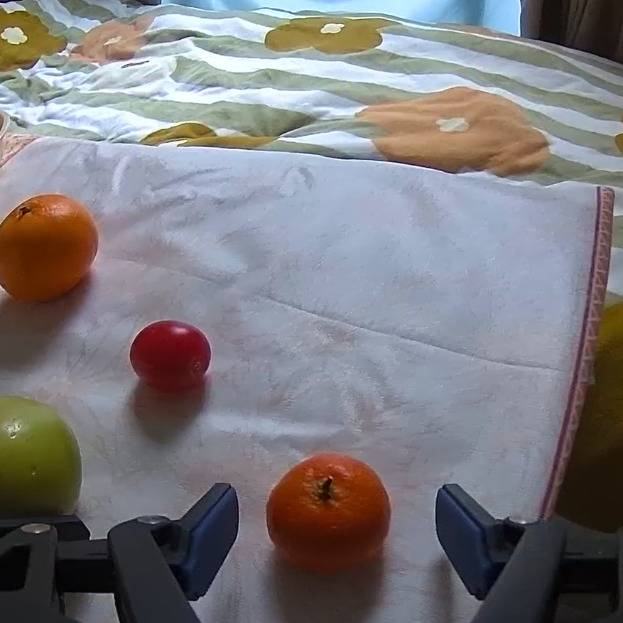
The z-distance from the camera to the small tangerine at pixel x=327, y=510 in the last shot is 15.5 centimetres.
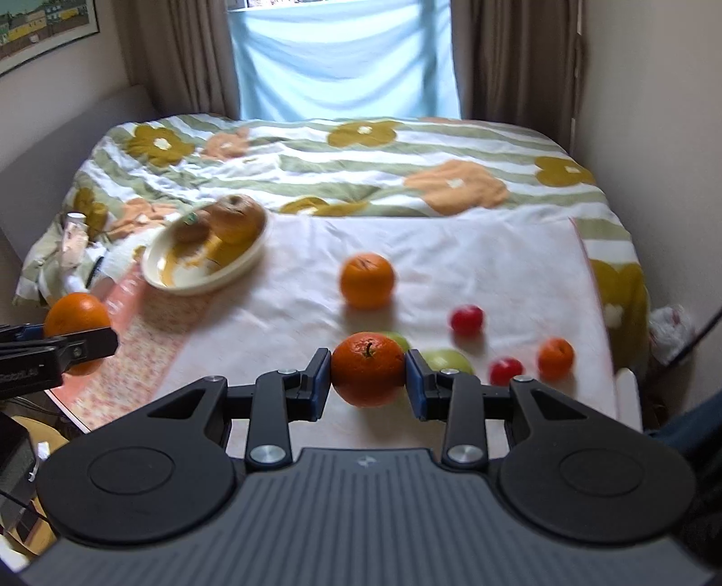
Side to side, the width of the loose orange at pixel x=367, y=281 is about 5.7 centimetres.
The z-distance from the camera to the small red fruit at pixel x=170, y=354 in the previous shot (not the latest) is 20.4 centimetres.
